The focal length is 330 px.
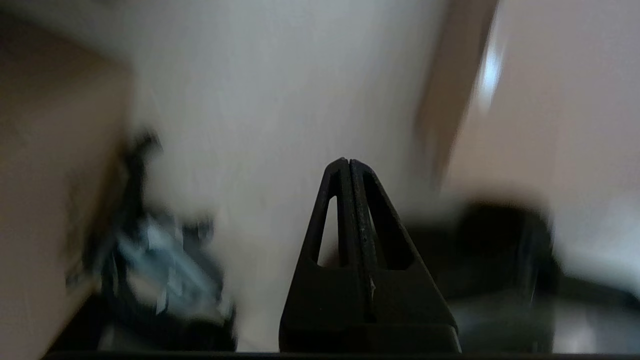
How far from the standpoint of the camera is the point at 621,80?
35.3cm

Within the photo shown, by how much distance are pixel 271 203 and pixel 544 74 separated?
0.495m

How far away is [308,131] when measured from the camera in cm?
58.7

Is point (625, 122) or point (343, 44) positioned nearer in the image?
point (625, 122)

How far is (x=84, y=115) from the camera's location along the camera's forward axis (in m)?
0.457

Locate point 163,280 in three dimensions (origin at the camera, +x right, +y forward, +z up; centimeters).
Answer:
(-35.6, 73.2, -21.6)

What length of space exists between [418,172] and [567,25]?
0.308m

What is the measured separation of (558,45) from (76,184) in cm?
66.7

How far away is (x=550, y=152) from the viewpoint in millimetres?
400

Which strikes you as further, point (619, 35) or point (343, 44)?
point (343, 44)

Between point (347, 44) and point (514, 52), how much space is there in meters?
0.249

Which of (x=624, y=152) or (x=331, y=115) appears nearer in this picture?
(x=624, y=152)

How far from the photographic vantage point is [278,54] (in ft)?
1.748

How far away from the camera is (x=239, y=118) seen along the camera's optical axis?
1.923 feet

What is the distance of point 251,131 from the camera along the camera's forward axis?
1.951 ft

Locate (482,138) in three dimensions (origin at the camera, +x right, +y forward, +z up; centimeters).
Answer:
(20.0, 39.8, 5.8)

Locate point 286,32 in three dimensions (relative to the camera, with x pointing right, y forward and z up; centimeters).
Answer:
(-5.3, 51.3, 24.2)

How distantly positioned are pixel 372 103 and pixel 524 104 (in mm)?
241

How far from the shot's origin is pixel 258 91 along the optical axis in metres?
0.567

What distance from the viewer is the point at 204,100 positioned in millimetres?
579

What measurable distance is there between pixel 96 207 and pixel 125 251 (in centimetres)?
14.4
